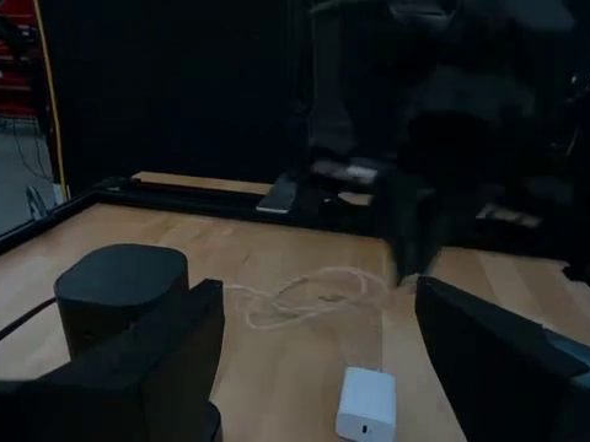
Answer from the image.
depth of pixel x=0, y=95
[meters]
3.933 m from the camera.
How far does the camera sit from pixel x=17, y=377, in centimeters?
31.9 cm from the camera.
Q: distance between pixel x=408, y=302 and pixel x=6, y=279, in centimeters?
I get 46.5 cm.
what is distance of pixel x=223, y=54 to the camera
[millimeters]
Its depth is about 1093 mm.
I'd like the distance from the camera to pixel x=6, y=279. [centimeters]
Close to 44.9 cm.
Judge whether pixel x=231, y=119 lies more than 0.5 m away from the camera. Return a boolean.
true
